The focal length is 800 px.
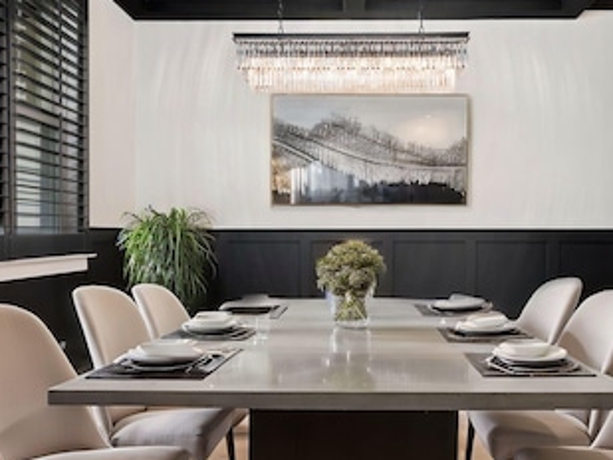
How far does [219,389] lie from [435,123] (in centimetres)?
500

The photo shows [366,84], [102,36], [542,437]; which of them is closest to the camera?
[542,437]

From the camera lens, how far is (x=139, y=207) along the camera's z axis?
658 cm

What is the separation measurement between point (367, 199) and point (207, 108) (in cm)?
150

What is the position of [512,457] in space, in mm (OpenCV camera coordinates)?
(631, 693, 2416)

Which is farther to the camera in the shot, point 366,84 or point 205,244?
point 205,244

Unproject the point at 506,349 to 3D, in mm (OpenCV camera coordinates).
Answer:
(495, 296, 1956)

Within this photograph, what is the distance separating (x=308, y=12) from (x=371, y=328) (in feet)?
13.6

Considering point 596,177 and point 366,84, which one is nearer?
point 366,84

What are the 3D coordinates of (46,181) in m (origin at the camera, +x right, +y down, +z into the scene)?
(-1.53, -0.29, 4.85)

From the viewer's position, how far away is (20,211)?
176 inches

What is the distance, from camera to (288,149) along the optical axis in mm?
6463

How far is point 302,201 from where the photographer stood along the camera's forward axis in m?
6.47

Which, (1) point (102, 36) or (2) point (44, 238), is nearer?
(2) point (44, 238)

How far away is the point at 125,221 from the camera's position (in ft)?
21.0

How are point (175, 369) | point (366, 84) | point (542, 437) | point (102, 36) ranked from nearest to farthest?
point (175, 369), point (542, 437), point (366, 84), point (102, 36)

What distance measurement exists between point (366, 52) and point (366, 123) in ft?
7.68

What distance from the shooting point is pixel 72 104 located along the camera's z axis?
5253 millimetres

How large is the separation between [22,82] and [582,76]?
4.23 meters

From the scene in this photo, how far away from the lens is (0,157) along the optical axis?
4186 millimetres

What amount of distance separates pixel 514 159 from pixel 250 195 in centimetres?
215

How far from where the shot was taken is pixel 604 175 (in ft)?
20.8

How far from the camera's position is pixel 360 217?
645 cm
